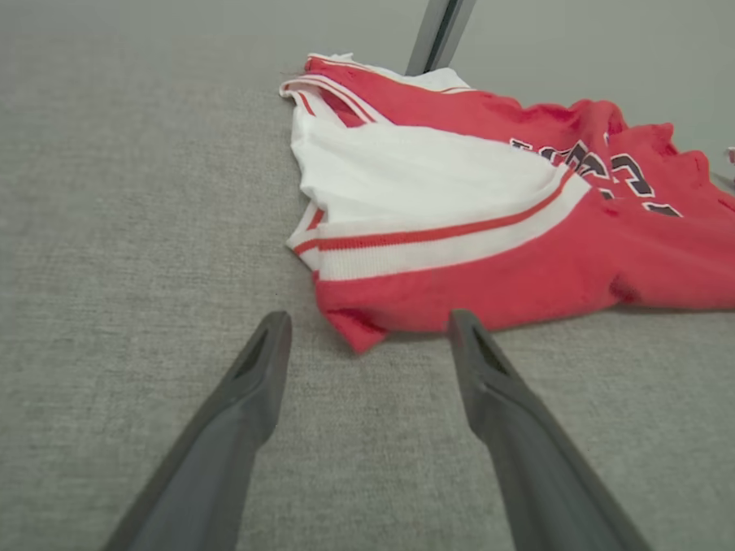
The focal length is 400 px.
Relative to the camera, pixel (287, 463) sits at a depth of 10.3 cm.
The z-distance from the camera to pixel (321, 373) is 12.1 cm.
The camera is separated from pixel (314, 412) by 11.3 cm.
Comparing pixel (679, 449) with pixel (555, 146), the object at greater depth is pixel (555, 146).
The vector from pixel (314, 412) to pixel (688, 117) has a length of 93.5 cm.
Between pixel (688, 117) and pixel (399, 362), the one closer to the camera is pixel (399, 362).
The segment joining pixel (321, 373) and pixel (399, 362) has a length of 2.7 cm.
